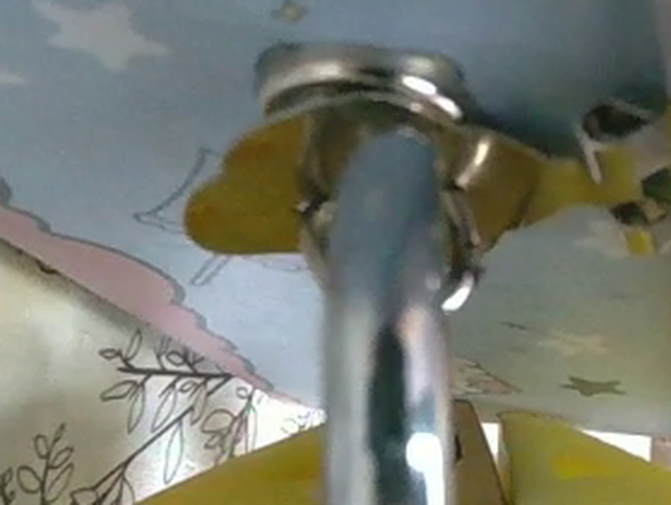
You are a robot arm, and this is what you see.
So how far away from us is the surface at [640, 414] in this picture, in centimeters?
10.8
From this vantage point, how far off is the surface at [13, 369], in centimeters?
9.9
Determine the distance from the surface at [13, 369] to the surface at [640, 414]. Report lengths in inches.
2.7
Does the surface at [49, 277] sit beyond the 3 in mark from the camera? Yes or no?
yes
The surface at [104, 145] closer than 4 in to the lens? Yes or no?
yes
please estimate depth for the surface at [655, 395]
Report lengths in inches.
4.0
